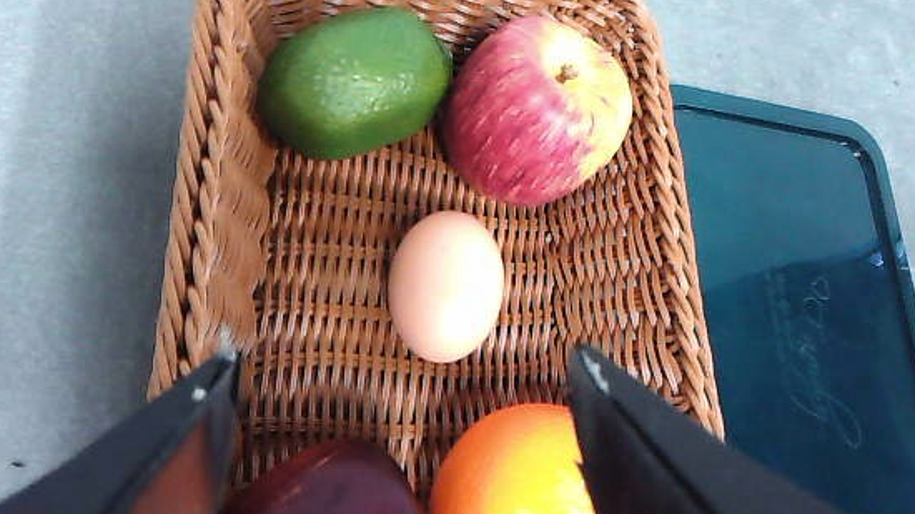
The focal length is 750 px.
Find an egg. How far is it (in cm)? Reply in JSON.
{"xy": [445, 281], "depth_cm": 27.7}
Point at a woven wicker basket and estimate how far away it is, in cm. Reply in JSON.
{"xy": [281, 238], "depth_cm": 29.9}
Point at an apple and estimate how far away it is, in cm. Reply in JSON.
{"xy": [536, 118], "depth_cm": 28.0}
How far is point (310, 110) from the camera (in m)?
0.276
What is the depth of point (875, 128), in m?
0.467
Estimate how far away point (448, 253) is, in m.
0.281
